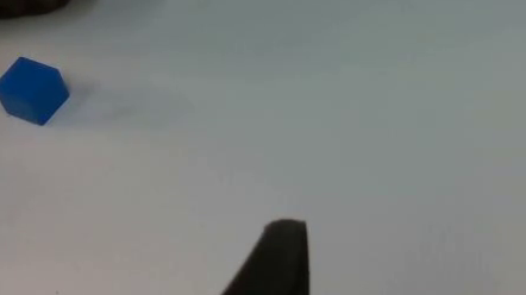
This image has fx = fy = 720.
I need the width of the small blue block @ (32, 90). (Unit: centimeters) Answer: 3.8cm
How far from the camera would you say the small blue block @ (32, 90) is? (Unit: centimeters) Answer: 46.2cm
